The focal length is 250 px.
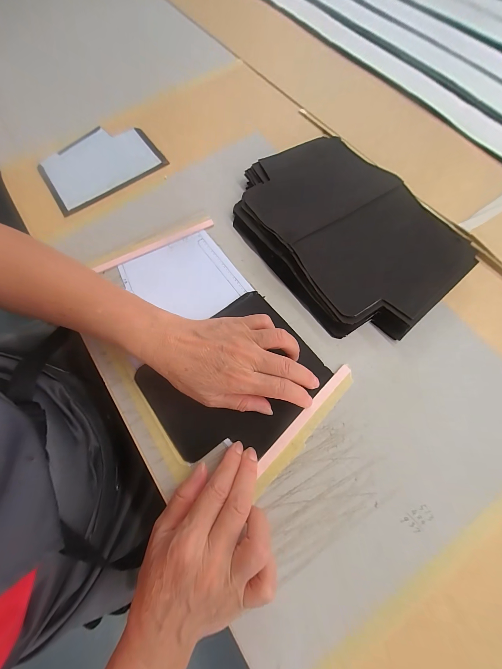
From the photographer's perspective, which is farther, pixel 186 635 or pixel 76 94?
pixel 76 94

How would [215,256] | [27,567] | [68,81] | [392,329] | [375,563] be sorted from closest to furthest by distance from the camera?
[27,567]
[375,563]
[392,329]
[215,256]
[68,81]

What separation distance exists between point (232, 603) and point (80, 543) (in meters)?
0.17

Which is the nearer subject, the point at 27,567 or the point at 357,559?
the point at 27,567

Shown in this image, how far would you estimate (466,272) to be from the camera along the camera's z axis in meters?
0.28

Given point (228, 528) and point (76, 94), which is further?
point (76, 94)

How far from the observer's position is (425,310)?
0.28 m

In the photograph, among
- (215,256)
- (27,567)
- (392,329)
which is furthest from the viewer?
(215,256)

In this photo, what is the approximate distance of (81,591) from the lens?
0.936 ft

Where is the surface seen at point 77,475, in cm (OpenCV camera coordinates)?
(-19.2, 15.6, 27.8)

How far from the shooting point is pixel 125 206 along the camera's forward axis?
365mm

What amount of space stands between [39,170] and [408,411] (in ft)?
2.04

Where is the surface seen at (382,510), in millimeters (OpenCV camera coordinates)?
(120, 161, 230)

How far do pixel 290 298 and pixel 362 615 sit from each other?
0.966 feet

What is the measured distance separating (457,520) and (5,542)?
0.35 m

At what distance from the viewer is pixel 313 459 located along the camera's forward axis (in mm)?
247

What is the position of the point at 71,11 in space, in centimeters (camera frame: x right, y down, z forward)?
(-51.1, -92.0, 71.6)

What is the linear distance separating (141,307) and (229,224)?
0.18 meters

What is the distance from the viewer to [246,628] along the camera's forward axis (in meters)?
0.21

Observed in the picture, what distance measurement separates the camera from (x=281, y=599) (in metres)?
0.21

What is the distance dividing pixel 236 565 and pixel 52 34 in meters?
1.36

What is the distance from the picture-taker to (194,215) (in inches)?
13.95

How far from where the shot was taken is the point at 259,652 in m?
0.20
